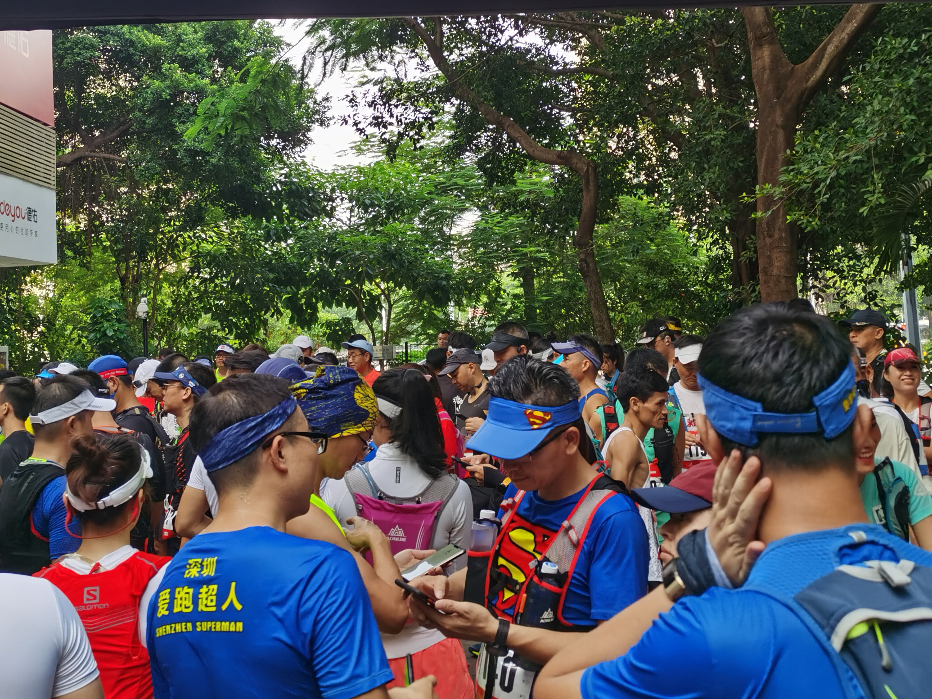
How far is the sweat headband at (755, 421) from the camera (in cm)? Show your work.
Opposite edges: (705, 414), (855, 398)
Real size across the view ≈ 17.2 cm
Size in the image = √((855 − 705)² + (414 − 398)²) = 151 px
Focal length ≈ 1280 px
Distance = focal length × real size ÷ size in the image = 1280 × 17.2 ÷ 151 = 145.8 cm
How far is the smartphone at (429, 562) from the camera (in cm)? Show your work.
Opposite edges: (402, 577), (460, 547)
Real size across the view ≈ 14.1 cm
Size in the image = √((460 − 402)² + (577 − 547)²) = 65 px
Distance = focal length × real size ÷ size in the image = 1280 × 14.1 ÷ 65 = 277.7 cm
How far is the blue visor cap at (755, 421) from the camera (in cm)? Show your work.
Opposite edges: (705, 413), (855, 397)
Real size across the view ≈ 17.2 cm
Size in the image = √((855 − 705)² + (413 − 397)²) = 151 px
Distance = focal length × real size ÷ size in the image = 1280 × 17.2 ÷ 151 = 145.8 cm
